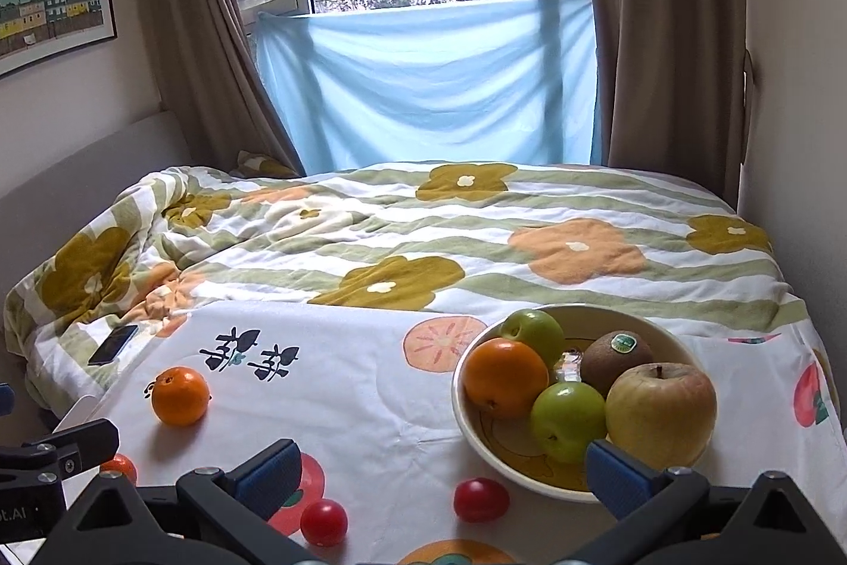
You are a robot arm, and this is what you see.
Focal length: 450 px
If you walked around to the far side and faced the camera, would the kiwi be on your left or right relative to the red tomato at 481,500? Left.
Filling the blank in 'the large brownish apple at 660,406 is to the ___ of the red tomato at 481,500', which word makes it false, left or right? Left.
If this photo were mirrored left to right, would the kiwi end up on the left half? Yes.
